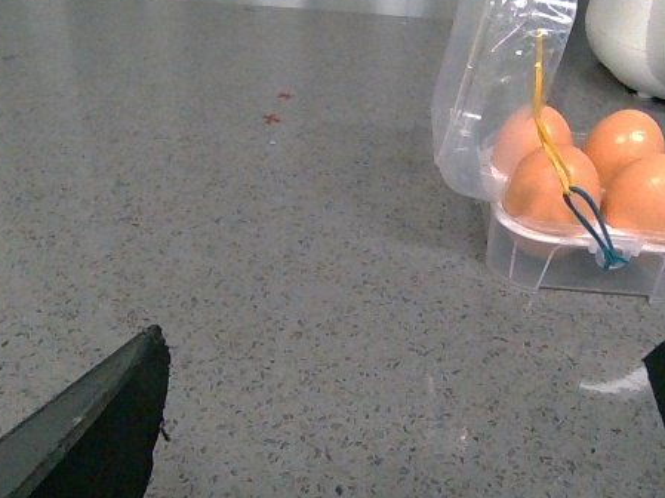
20cm forward along the gripper axis — would that still leave it short of the egg seen at 655,196?
no
For alignment with the egg seen at 655,196, is a left correction of the hand required?
no
